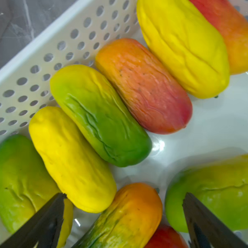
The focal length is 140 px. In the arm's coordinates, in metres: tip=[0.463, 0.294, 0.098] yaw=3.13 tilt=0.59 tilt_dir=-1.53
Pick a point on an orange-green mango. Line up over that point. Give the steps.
Orange-green mango: at (129, 212)
Where the gripper would land: (126, 174)
Offset right in the image ≈ 0.003 m
Offset up in the image ≈ -0.022 m
Image right, in the arm's axes = (cos(yaw), sin(yaw)) = (cos(3.13), sin(3.13)) = (-1.000, 0.012)
Image up, in the arm's axes = (-sin(yaw), cos(yaw)) = (-0.012, -1.000)
Move = offset right * image right + offset up * image up = 0.003 * (-1.000, 0.012) + (-0.022) * (-0.012, -1.000) = (-0.003, 0.022) m
Goal = tip + move = (0.463, 0.294) + (-0.003, 0.022) = (0.460, 0.316) m
Length of the move = sqrt((-0.003)^2 + 0.022^2) = 0.022 m
Lined up already (within 0.02 m)? 0.022 >= 0.02, so no
